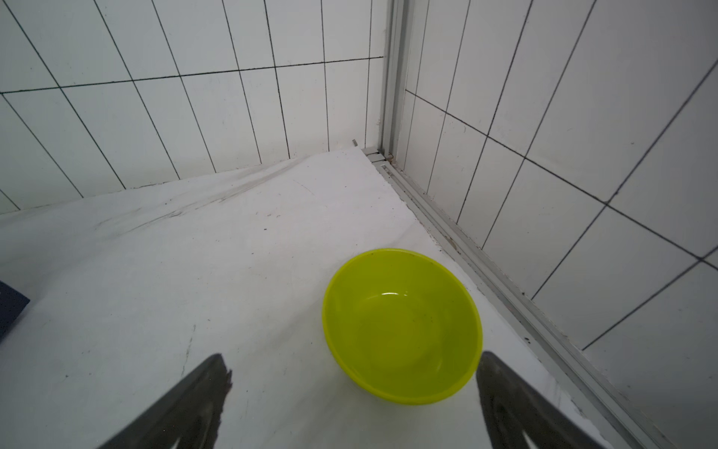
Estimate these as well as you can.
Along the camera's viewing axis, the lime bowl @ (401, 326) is 0.223 m out.
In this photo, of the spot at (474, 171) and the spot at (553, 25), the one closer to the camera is the spot at (553, 25).
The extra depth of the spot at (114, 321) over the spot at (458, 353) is 0.051 m.
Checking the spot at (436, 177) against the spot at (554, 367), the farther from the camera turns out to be the spot at (436, 177).
